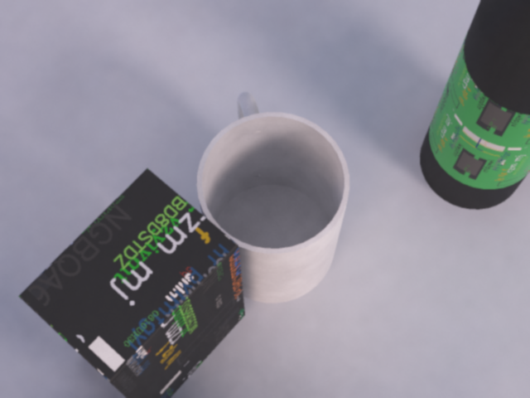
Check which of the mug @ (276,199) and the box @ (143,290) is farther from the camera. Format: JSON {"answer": "mug"}
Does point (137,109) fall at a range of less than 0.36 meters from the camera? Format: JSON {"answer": false}
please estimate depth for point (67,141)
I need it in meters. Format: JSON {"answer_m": 0.634}
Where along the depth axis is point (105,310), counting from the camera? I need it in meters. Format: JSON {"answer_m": 0.428}
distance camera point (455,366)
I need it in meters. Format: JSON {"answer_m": 0.574}
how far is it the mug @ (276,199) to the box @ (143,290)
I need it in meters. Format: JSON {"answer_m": 0.199}
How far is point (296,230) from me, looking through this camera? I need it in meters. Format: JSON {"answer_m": 0.604}
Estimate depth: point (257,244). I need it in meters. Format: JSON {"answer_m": 0.601}
